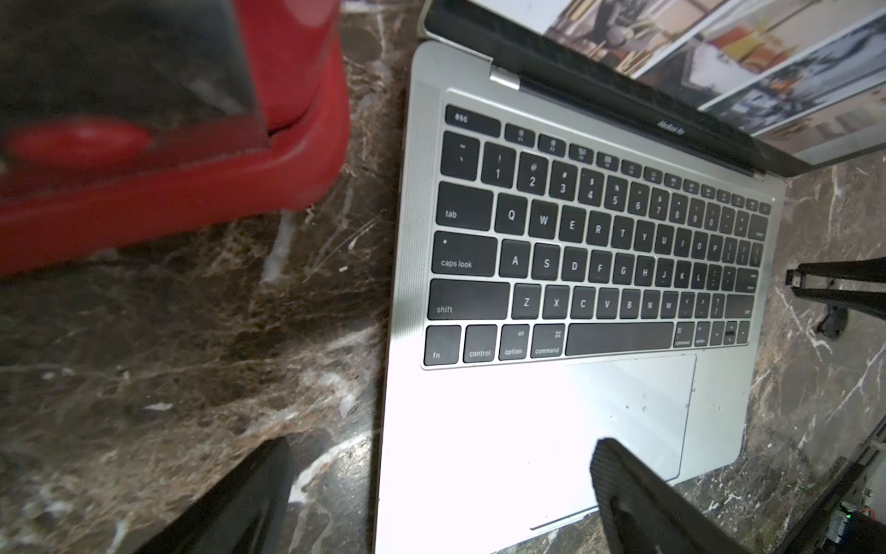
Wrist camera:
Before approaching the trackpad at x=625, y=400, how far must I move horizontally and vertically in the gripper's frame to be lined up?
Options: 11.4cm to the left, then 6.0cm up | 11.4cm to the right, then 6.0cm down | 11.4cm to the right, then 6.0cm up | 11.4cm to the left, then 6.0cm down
11.4cm to the right, then 6.0cm down

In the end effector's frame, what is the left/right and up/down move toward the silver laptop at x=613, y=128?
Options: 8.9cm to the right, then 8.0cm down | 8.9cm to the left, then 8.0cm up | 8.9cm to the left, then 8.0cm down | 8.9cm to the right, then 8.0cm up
8.9cm to the right, then 8.0cm up

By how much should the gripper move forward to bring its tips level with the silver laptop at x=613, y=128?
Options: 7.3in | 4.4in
4.4in

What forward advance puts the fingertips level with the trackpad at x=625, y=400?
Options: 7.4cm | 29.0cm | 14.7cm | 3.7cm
7.4cm

